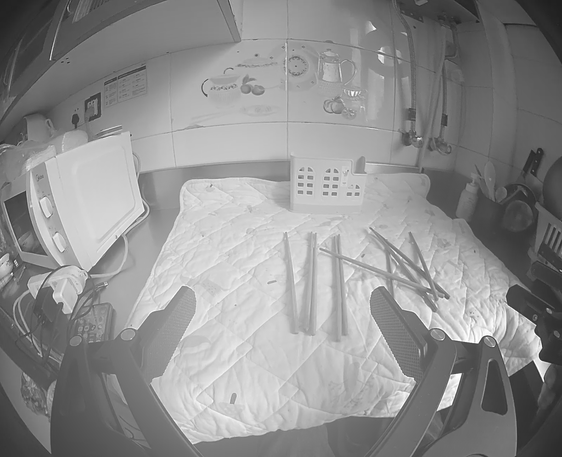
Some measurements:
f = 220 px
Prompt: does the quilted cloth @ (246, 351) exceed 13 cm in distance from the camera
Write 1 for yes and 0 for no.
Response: 1

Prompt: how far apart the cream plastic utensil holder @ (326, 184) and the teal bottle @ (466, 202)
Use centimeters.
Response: 48.4

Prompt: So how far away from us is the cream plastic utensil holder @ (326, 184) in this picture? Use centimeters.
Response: 50.5

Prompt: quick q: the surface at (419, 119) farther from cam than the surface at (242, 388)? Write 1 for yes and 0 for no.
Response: 1

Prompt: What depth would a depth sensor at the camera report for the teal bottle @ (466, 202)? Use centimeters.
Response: 50.3

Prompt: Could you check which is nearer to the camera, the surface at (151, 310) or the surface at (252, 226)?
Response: surface at (151, 310)

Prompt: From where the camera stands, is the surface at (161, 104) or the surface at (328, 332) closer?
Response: surface at (328, 332)

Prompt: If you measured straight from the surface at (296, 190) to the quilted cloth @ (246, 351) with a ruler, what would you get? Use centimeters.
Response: 39.0

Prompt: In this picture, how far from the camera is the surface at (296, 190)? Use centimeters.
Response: 52.1

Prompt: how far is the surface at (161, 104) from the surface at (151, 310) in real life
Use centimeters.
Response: 53.7

